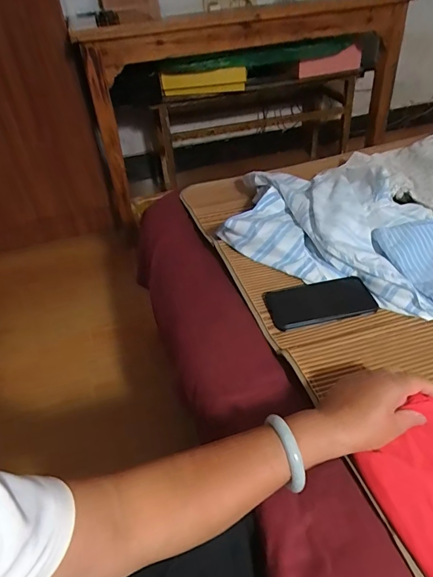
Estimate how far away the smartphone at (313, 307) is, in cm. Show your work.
Opposite edges: (269, 313), (370, 291)
Actual size parallel to the image plane ≈ 16.2 cm
Size in pixels = √((370 - 269)² + (313 - 291)²) = 103 px
Focal length ≈ 390 px
Distance from the camera = focal length × actual size / size in pixels = 390 × 16.2 / 103 = 61.3 cm
